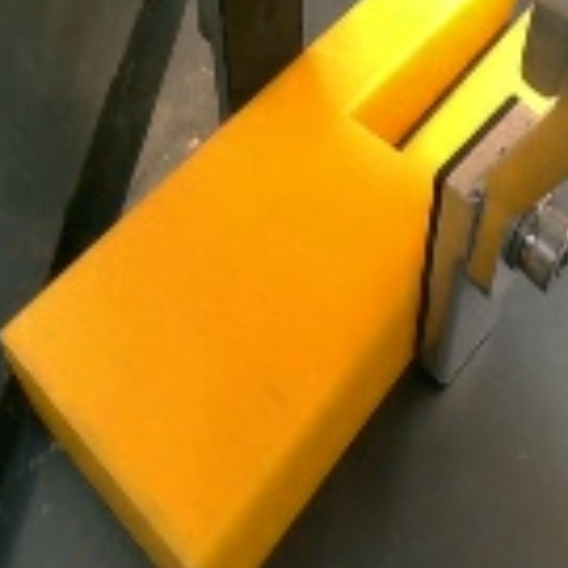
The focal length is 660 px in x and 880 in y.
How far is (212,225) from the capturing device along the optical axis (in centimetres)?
12.5

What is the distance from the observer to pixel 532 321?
5.51 inches

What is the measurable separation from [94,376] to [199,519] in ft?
0.089

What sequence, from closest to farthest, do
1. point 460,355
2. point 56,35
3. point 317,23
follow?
point 460,355 → point 56,35 → point 317,23

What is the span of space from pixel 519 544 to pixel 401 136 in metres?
0.075

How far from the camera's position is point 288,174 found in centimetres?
13.0

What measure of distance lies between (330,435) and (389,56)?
0.225ft

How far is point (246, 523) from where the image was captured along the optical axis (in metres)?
0.099

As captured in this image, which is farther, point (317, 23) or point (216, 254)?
point (317, 23)

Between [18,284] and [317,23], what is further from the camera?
[317,23]

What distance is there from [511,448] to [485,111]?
0.174ft

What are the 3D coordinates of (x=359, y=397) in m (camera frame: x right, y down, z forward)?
(0.014, 0.015, 0.117)

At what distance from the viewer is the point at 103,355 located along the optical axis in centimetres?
11.1

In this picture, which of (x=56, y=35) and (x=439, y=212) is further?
(x=56, y=35)

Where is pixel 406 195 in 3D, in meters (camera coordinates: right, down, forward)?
(0.023, -0.013, 0.126)

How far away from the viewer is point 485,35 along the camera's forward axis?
6.62 inches

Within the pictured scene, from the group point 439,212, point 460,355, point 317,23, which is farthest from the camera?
point 317,23

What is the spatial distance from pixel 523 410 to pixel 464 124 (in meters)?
0.046

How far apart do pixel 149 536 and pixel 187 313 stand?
29 mm

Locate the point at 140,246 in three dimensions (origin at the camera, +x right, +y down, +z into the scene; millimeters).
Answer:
(-26, -5, 123)

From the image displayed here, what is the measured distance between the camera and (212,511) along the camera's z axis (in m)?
0.097

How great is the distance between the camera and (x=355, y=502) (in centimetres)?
12.1

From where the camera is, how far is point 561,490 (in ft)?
0.395
